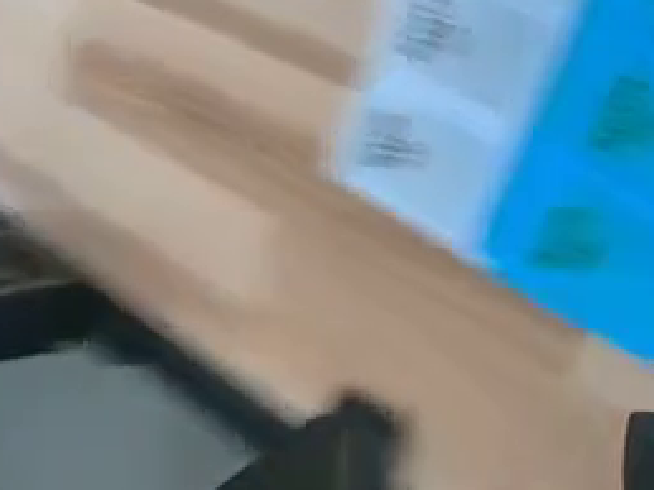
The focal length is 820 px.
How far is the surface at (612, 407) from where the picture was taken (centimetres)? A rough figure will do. Close to 19 cm.
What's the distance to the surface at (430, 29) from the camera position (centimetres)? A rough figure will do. Roughly 18 cm from the viewpoint.
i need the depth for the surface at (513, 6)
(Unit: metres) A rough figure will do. Somewhere near 0.17 m.
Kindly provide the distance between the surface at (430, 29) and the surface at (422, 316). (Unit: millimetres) Estimated: 79 mm.
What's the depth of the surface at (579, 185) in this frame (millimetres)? Roughly 160 mm from the viewpoint.
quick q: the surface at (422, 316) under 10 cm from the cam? No.
